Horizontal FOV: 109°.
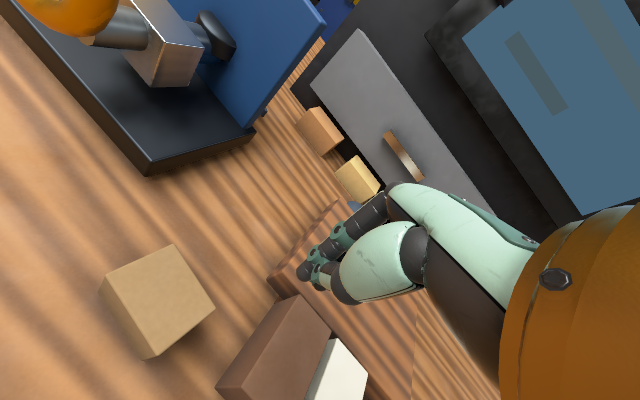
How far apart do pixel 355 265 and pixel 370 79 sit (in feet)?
1.650

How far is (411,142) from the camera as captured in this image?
513 millimetres

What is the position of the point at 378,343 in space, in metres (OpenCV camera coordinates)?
(0.083, 0.204, 0.329)

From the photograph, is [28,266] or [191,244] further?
[191,244]

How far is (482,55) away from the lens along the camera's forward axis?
1.311 ft

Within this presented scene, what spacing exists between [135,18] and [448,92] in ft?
1.719

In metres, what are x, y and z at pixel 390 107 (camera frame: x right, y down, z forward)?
(0.152, -0.200, 0.500)

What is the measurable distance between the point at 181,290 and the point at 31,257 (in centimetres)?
11.3

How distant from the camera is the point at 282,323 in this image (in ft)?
0.764

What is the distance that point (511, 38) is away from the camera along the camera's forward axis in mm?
374

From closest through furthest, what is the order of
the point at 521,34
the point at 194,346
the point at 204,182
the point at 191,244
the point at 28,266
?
the point at 28,266, the point at 194,346, the point at 191,244, the point at 204,182, the point at 521,34

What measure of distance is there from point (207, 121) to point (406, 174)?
427 millimetres

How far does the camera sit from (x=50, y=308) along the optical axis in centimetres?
17.3

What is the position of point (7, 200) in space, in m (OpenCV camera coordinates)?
(-0.248, 0.000, 0.184)

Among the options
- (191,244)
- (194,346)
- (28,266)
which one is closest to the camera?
(28,266)

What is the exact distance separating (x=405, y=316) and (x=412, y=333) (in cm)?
2.7

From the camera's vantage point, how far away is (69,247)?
195 millimetres

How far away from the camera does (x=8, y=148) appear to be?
199mm

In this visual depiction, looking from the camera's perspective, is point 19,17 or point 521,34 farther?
point 521,34

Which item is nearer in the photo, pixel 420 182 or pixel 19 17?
pixel 19 17

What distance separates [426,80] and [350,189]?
28.5 cm

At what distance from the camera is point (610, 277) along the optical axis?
0.097ft

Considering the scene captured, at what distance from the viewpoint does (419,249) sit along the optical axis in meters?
0.071
